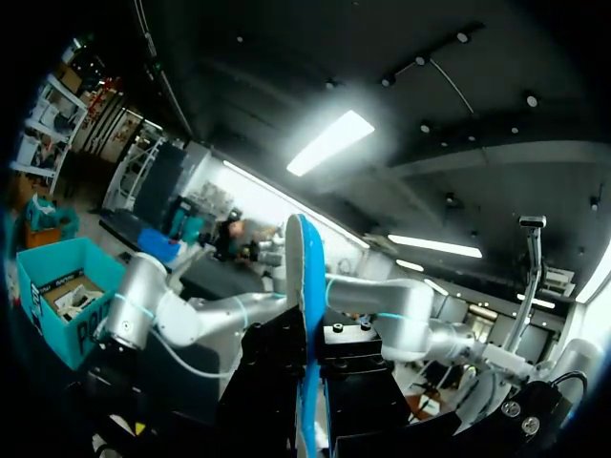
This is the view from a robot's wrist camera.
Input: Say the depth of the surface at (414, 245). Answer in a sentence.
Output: Along the camera's viewing axis, the surface at (414, 245) is 4.23 metres out.
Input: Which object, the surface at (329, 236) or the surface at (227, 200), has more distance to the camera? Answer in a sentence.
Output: Between the surface at (329, 236) and the surface at (227, 200), the greater distance from the camera belongs to the surface at (329, 236).
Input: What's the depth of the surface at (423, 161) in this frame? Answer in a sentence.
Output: Seen from the camera, the surface at (423, 161) lies at a depth of 2.11 metres.
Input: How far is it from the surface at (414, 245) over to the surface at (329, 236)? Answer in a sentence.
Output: A straight line from the surface at (414, 245) to the surface at (329, 236) would be 2.16 metres long.
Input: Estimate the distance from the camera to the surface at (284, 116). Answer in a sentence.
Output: The z-distance from the camera to the surface at (284, 116) is 2.98 metres.
